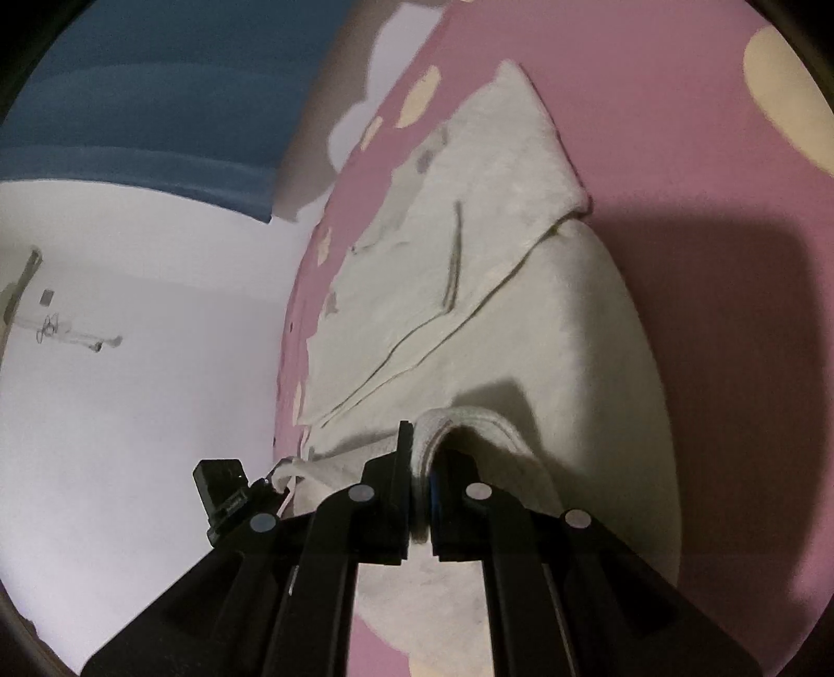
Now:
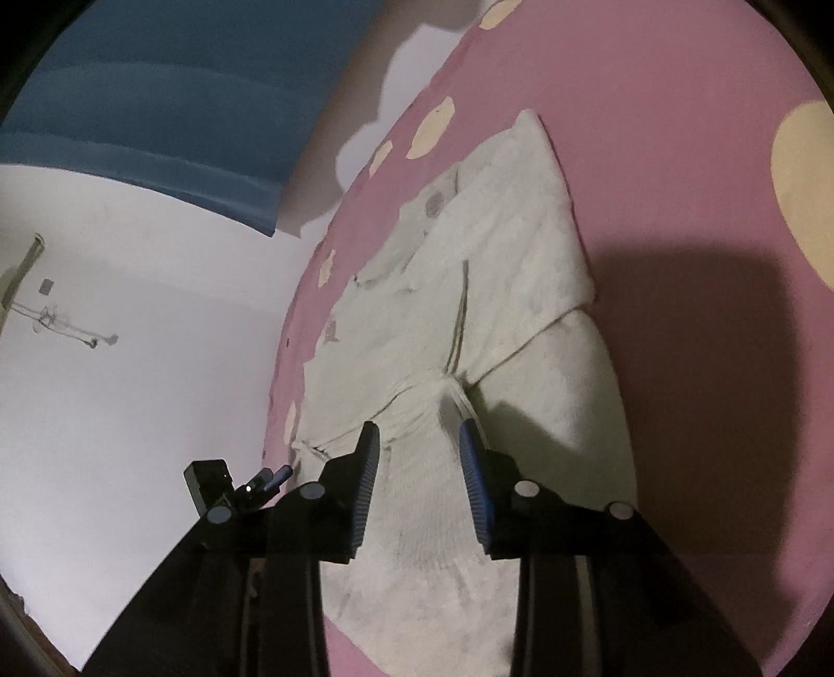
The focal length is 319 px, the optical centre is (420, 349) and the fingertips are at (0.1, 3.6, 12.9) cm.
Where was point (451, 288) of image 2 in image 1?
[444, 229]
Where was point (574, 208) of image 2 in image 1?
[560, 134]
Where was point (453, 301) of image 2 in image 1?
[447, 241]
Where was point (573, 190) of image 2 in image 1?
[557, 120]
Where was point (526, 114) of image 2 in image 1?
[506, 63]
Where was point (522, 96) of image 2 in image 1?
[501, 52]
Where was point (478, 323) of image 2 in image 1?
[473, 253]
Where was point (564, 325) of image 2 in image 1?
[560, 236]
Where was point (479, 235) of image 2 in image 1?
[469, 176]
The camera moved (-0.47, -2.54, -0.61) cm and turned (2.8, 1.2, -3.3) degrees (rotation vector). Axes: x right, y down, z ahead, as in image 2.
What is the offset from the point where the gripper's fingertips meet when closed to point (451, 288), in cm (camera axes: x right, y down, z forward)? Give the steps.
Match in image 1: (444, 229)
Lens distortion: too large to triangulate
Depth by eye ≈ 19.3 cm
Right of the camera = (x - centre x) * depth / focal length = (451 - 420) * 19.3 / 319 = 1.9 cm
Down from the camera = (y - centre y) * depth / focal length = (288 - 349) * 19.3 / 319 = -3.7 cm
From the fingertips = (right, down, depth) - fingertips = (1.9, -3.7, 19.3) - (0.1, 3.6, 12.9) = (1.8, -7.3, 6.4) cm
Between the fingers? no
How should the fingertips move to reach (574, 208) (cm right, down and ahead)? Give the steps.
Match in image 1: (560, 134)
Lens distortion: too large to triangulate
Depth by eye ≈ 12.4 cm
Right of the camera ≈ 7.1 cm
Down from the camera ≈ -6.5 cm
From the fingertips = (right, down, depth) - fingertips = (7.1, -6.5, 12.4) - (0.1, 3.6, 12.9) = (7.0, -10.1, -0.5) cm
Between the fingers? no
